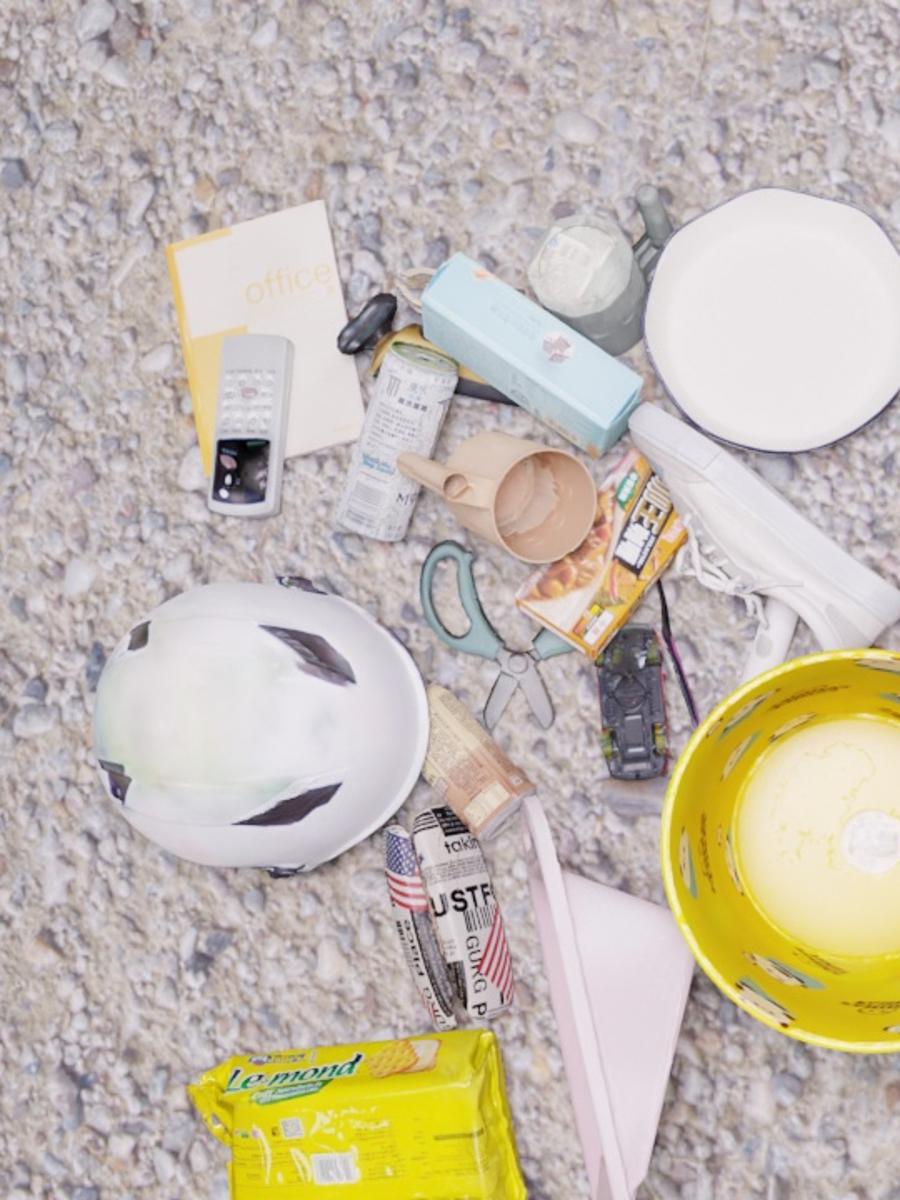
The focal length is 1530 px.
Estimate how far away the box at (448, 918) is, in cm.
114.8
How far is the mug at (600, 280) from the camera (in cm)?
115.7
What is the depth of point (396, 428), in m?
1.144
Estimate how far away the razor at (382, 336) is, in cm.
120.2
